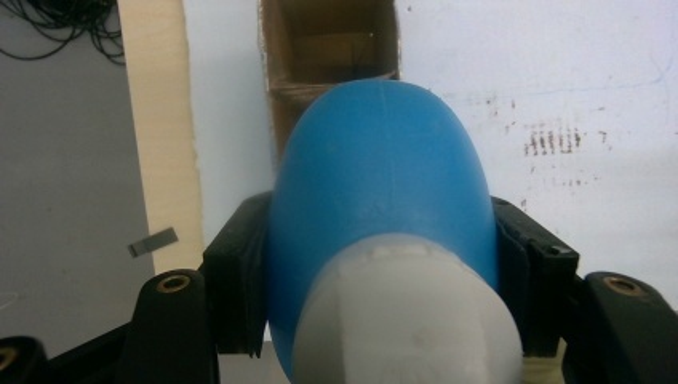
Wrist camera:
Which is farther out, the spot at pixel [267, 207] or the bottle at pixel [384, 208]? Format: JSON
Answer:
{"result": "spot at pixel [267, 207]"}
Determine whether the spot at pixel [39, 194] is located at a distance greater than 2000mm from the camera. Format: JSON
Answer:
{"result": false}
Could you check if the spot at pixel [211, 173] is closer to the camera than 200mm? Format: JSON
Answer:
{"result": false}
